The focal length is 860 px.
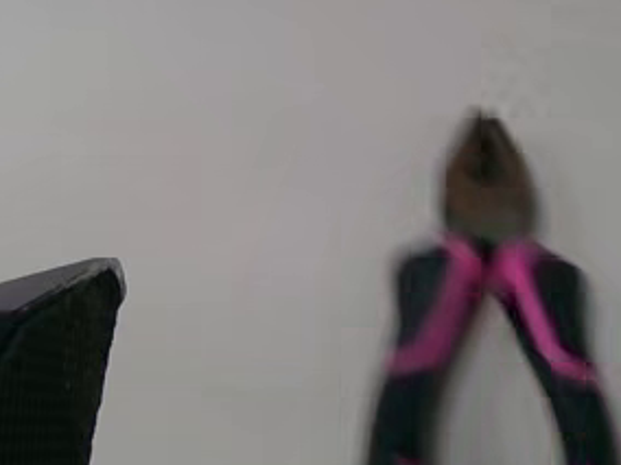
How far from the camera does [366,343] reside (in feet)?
0.70

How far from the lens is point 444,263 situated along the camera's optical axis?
22.0 cm

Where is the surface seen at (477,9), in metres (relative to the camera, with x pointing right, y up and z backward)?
(0.066, 0.088, -0.335)

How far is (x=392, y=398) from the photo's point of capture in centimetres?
19.5

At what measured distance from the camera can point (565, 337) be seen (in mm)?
202

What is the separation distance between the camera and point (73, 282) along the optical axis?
0.293 ft

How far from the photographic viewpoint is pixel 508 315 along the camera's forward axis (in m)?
0.22

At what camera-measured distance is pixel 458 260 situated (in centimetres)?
22.0

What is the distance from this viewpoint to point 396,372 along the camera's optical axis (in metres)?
0.20

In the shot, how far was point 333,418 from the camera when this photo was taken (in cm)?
19.9
